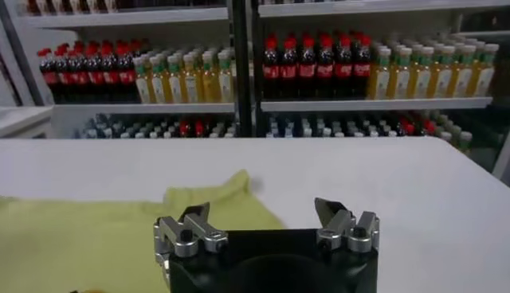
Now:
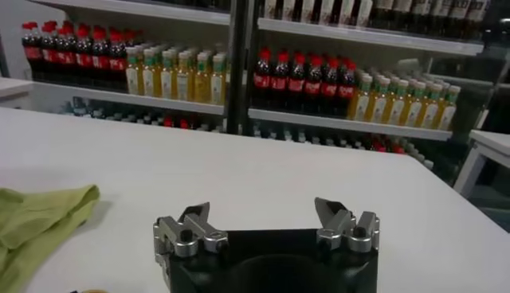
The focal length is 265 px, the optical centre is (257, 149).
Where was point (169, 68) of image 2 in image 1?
[176, 72]
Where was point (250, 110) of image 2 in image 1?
[263, 103]
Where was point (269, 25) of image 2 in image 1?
[271, 10]
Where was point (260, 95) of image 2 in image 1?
[272, 87]
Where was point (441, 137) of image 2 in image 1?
[479, 104]
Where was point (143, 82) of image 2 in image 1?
[154, 90]
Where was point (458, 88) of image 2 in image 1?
[496, 46]
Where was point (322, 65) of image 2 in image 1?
[333, 45]
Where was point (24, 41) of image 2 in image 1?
[41, 67]
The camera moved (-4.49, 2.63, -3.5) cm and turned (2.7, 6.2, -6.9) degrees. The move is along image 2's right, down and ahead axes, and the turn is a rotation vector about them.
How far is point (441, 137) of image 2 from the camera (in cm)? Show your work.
In image 1: (479, 104)
Lens distortion: small
Corrected for the turn = (479, 104) rotated by (-2.7, -6.2, 6.9) degrees = (436, 143)
Parallax in y = 143 − 137 = 6 px, too small to triangulate
Depth ≈ 112.2 cm
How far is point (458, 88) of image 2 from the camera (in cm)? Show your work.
In image 1: (496, 46)
Lens distortion: small
Corrected for the turn = (496, 46) rotated by (-2.7, -6.2, 6.9) degrees = (454, 93)
Parallax in y = 93 − 88 = 5 px, too small to triangulate
Depth ≈ 107.3 cm
